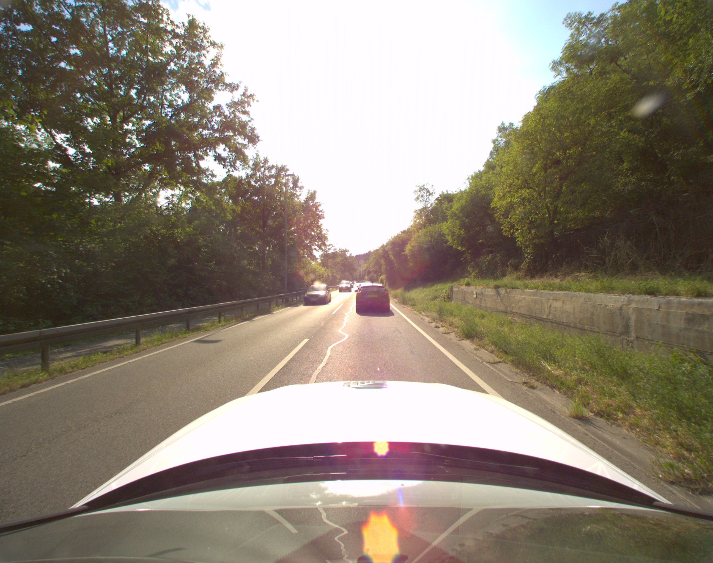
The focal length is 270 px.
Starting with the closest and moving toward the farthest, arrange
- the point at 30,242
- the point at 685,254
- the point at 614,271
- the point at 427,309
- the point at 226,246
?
the point at 685,254 → the point at 614,271 → the point at 30,242 → the point at 427,309 → the point at 226,246

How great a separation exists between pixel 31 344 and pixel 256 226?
25678 mm

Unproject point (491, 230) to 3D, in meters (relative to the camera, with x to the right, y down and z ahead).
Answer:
(7.21, -2.69, 14.76)

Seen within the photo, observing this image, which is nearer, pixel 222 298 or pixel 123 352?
pixel 123 352

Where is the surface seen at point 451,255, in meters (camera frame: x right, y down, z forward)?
(7.86, -2.09, 23.22)

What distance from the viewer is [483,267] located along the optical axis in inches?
606

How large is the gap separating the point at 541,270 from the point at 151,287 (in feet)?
54.5

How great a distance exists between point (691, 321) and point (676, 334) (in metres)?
0.30

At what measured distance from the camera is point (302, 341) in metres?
6.88

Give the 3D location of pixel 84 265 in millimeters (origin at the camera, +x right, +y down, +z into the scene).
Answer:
(-10241, -511, 9868)

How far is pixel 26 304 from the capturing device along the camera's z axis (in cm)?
833

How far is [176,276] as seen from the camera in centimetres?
1254

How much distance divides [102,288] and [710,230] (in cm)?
1677

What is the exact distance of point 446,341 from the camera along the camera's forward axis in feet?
22.0

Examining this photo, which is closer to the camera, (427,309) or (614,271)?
(614,271)

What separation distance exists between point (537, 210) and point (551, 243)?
1.48 meters

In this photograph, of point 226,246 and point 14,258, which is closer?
point 14,258

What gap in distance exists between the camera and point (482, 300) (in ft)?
35.3

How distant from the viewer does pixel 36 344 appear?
4.74m

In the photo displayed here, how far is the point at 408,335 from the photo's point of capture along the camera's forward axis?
7.62 meters

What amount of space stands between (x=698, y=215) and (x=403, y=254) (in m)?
26.8

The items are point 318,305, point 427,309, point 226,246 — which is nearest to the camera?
point 427,309

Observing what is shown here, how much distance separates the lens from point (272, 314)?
13726 mm
